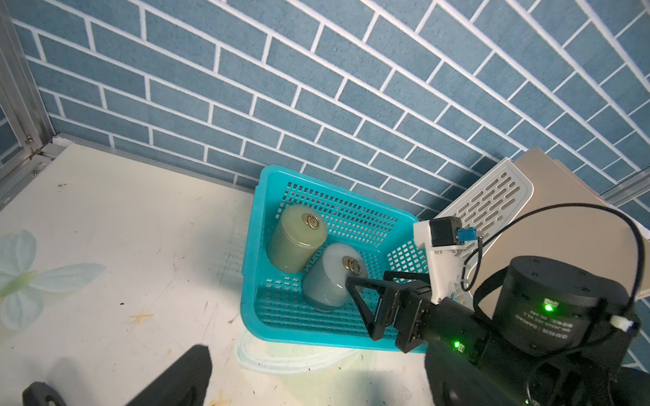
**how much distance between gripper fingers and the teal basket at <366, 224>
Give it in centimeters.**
Around 41.0 centimeters to the teal basket at <366, 224>.

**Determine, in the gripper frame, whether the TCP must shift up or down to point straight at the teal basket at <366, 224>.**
Move down.

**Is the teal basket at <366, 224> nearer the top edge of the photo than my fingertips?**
Yes.

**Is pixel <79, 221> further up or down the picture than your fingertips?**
In the picture, pixel <79, 221> appears further up.

